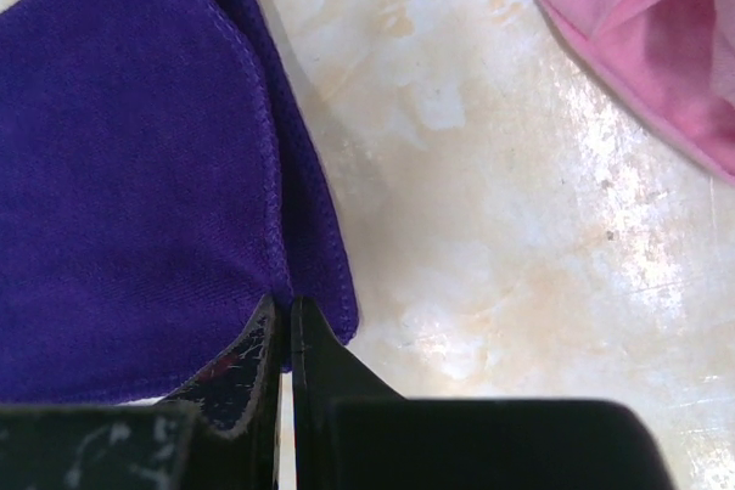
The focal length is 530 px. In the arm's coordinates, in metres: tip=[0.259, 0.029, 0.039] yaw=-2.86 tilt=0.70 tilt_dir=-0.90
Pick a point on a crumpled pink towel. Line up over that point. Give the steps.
Crumpled pink towel: pixel (714, 46)
Going straight down, the gripper lands at: (317, 278)
Gap right in the picture ~ 0.092 m
Gap up in the picture ~ 0.067 m
Picture right, in the arm's axes = (cos(yaw), sin(yaw)) = (cos(-2.86), sin(-2.86)) = (-0.961, -0.278)
Picture up, in the arm's axes = (-sin(yaw), cos(yaw)) = (0.278, -0.961)
Move = gap right * picture right + gap up * picture up = 0.092 * (-0.961, -0.278) + 0.067 * (0.278, -0.961) = (-0.070, -0.090) m
Target = tip + move = (0.259, 0.029) + (-0.070, -0.090) = (0.189, -0.061) m
Distance to move = sqrt((-0.070)**2 + (-0.090)**2) = 0.114 m
Lined up already (within 0.02 m)? 0.114 >= 0.02, so no
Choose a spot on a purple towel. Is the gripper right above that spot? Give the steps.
Purple towel: pixel (34, 180)
Going straight down, the gripper lands at: (317, 278)
Gap right in the picture ~ -0.107 m
Gap up in the picture ~ 0.028 m
Picture right, in the arm's axes = (cos(yaw), sin(yaw)) = (cos(-2.86), sin(-2.86)) = (-0.961, -0.278)
Picture up, in the arm's axes = (-sin(yaw), cos(yaw)) = (0.278, -0.961)
Move = gap right * picture right + gap up * picture up = -0.107 * (-0.961, -0.278) + 0.028 * (0.278, -0.961) = (0.111, 0.003) m
Target = tip + move = (0.259, 0.029) + (0.111, 0.003) = (0.370, 0.032) m
Distance to move = sqrt(0.111**2 + 0.003**2) = 0.111 m
Lined up (within 0.02 m)? 0.111 >= 0.02, so no
